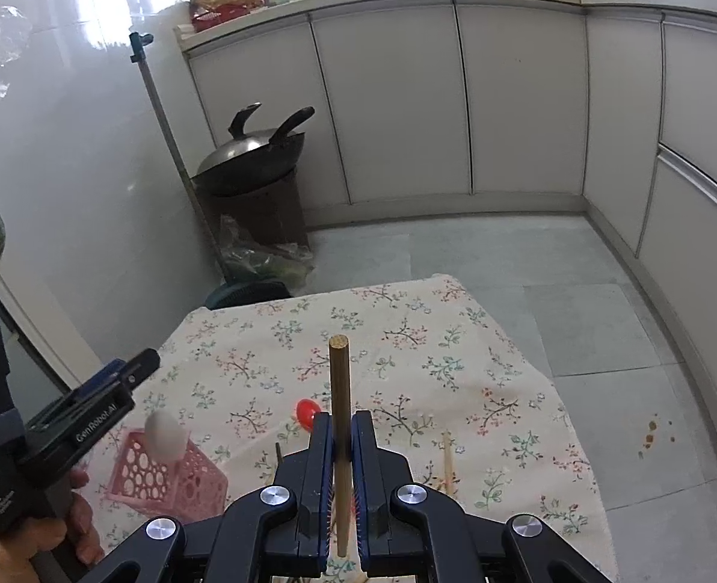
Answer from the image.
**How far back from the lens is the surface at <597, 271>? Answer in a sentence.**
Its depth is about 89.7 cm.

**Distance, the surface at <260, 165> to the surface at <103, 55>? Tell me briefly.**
Just about 50.1 cm.

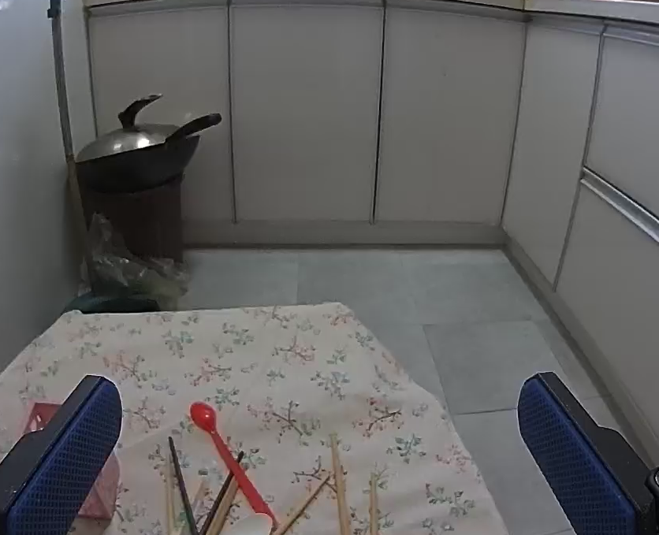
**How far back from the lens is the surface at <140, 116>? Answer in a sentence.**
Its depth is about 119.2 cm.

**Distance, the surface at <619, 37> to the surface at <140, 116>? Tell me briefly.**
Just about 116.6 cm.

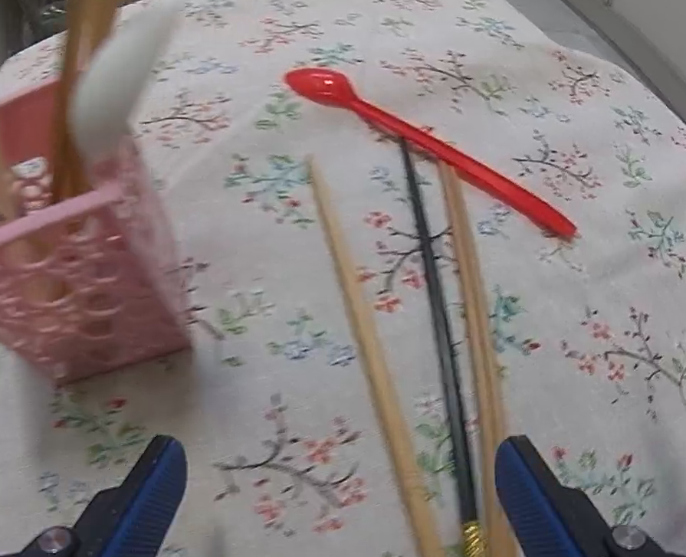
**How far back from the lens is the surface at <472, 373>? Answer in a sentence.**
Its depth is about 18.4 cm.

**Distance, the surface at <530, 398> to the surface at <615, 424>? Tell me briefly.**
Just about 4.3 cm.

